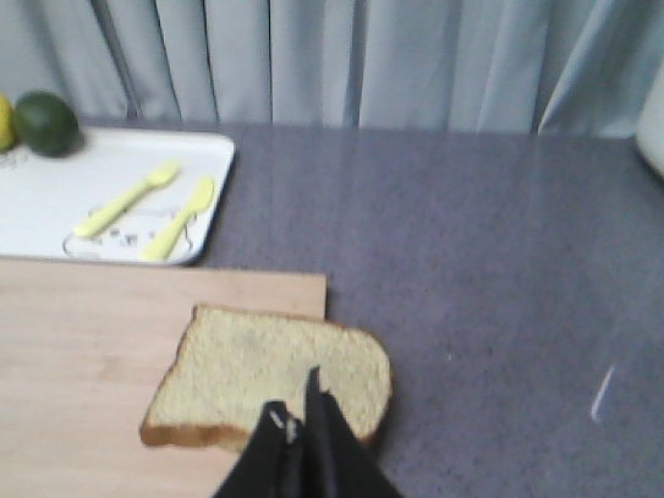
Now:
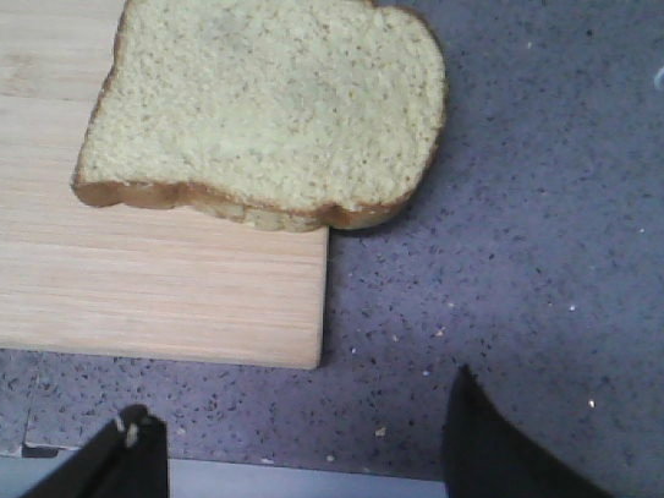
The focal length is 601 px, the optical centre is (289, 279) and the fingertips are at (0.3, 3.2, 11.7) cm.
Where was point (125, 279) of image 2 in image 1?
[167, 495]
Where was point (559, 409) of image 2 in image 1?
out of view
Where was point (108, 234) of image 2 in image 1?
[159, 464]
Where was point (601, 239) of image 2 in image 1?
[518, 478]
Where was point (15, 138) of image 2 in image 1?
[100, 405]
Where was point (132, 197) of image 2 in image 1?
[179, 438]
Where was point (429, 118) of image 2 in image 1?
[381, 390]
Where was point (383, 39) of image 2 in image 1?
[349, 346]
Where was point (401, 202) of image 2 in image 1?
[367, 441]
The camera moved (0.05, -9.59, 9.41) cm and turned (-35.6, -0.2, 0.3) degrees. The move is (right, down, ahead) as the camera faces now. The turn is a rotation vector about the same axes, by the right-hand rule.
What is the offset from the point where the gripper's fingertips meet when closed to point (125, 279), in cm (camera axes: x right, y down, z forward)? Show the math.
Same point in image 1: (167, 495)
Lens distortion: small
Corrected for the turn = (167, 495) rotated by (35.6, 0.2, -0.3) degrees = (172, 109)
Parallax in y = 109 - 279 = -170 px
Pixels from centre = 109 - 279 = -170 px
Depth = (focal length * move down - pixels from centre * move ahead) / parallax = (601 * (-9.59) - (-170) * 9.41) / (-170) = (-5763.59 - (-1599.7)) / (-170) = -4163.89 / (-170) = 24.5 cm
Right of the camera = (x - centre x) * depth / focal length = (125 - 289) * 24.5 / 601 = -6.7 cm
Down from the camera = (y - centre y) * depth / focal length = (279 - 279) * 24.5 / 601 = 0.0 cm
Offset = (right, down, depth) - fingertips = (-6.7, 0.0, 24.5) - (0.3, 3.2, 11.7) = (-7.0, -3.2, 12.8) cm
If I closed now, would that point be between the fingertips? no
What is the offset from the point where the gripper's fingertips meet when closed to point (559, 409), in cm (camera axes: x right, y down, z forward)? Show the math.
Same point in image 1: out of view, so can't triangulate
Depth by eye ~ 24.2 cm
Right of the camera = (x - centre x) * depth / focal length = (559 - 289) * 24.2 / 601 = 10.9 cm
Down from the camera = (y - centre y) * depth / focal length = (409 - 279) * 24.2 / 601 = 5.2 cm
Offset = (right, down, depth) - fingertips = (10.9, 5.2, 24.2) - (0.3, 3.2, 11.7) = (10.6, 2.0, 12.5) cm
If I closed now, would that point be between the fingertips? no
